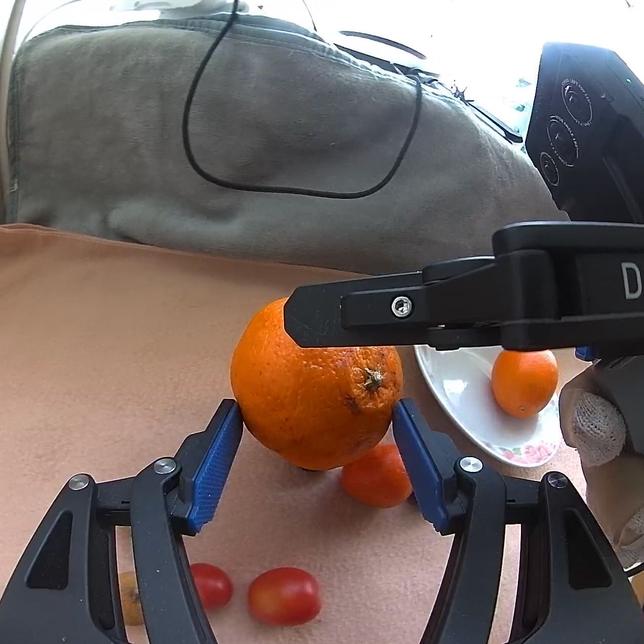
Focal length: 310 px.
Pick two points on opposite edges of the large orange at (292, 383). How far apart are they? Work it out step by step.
Physical span: about 6.5 cm
Opposite edges: (232, 356), (388, 426)
Span in the image = sqrt((388 - 232)^2 + (426 - 356)^2) = 171 px
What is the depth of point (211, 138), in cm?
17.5
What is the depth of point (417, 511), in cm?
15.9
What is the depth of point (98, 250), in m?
0.204
